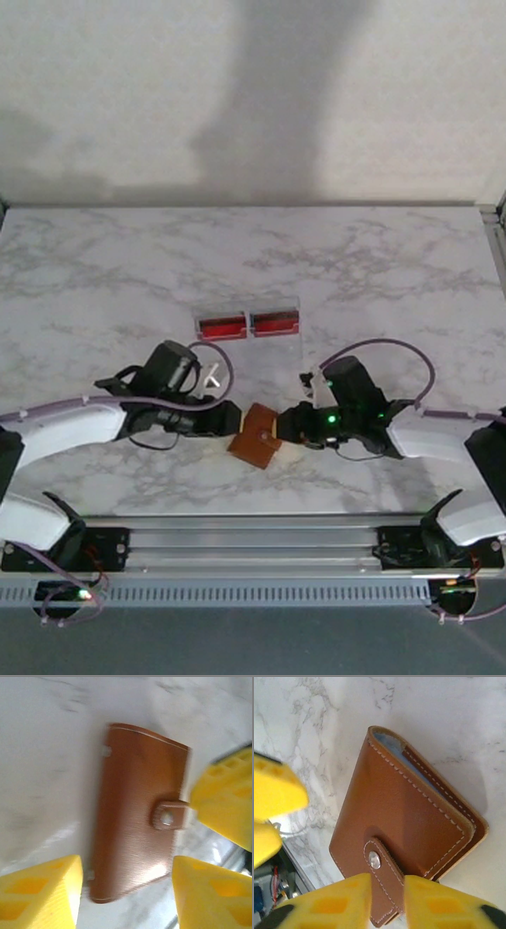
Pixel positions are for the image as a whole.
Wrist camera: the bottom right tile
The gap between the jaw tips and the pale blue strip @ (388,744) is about 2.6 in.
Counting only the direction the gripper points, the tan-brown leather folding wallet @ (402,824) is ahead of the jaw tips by 0.5 in.
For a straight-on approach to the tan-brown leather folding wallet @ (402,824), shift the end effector 0.2 in right and 1.0 in up.
